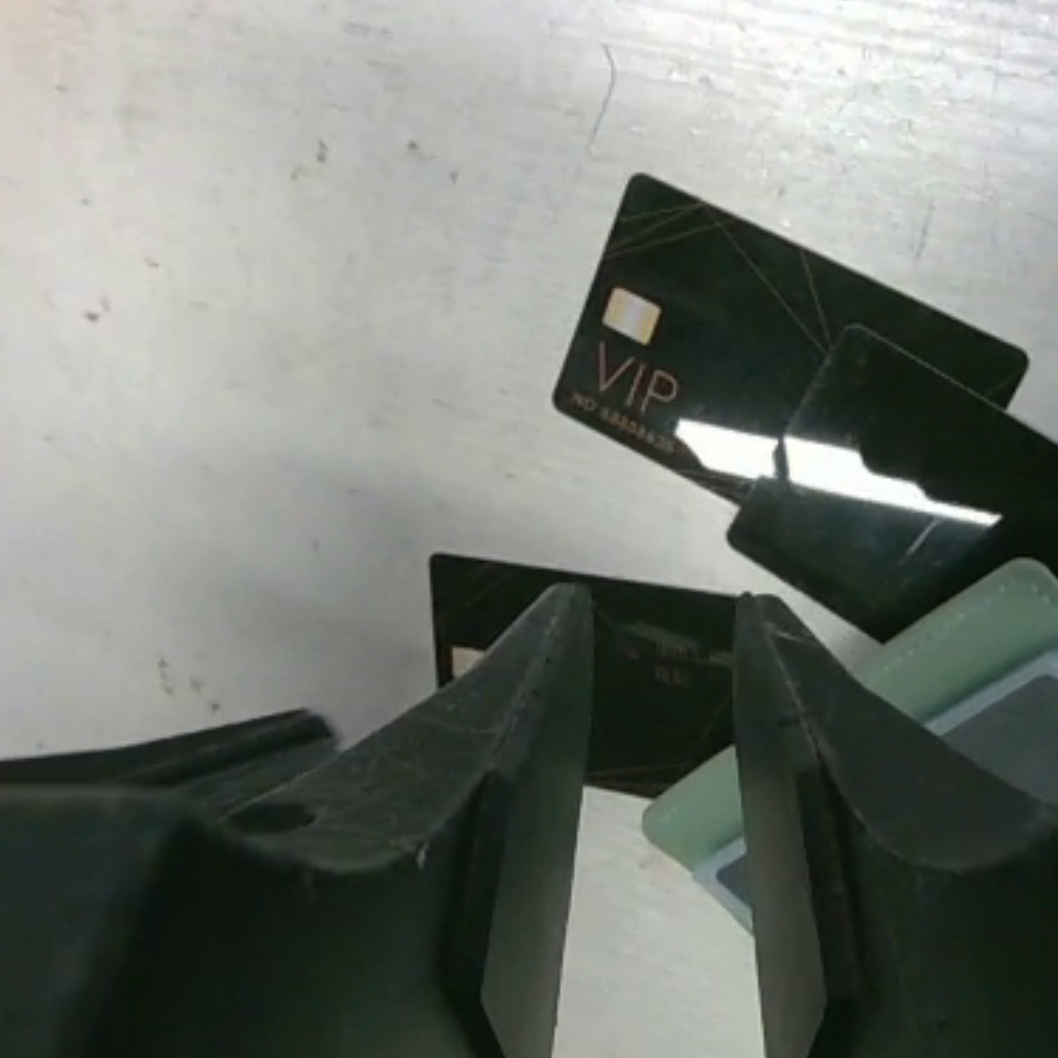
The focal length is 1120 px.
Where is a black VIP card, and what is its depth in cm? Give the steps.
Pixel: (708, 329)
Endpoints: (725, 496), (834, 263)
Size in pixels = sqrt((834 - 725)^2 + (496 - 263)^2) = 257 px
Actual size ≈ 5.2 cm
Distance = focal length * actual size / size in pixels = 1120 * 5.2 / 257 = 22.7 cm
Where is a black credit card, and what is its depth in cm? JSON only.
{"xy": [909, 485], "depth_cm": 21.6}
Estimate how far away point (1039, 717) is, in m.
0.197
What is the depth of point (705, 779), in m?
0.229
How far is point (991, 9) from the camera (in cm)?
18.9
